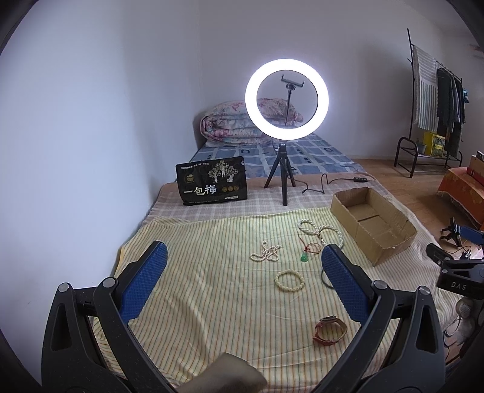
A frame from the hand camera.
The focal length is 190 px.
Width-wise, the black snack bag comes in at 15 centimeters.
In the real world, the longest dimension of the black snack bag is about 23 centimeters.
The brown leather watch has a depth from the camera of 24 centimeters.
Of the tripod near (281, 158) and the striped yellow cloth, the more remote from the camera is the tripod.
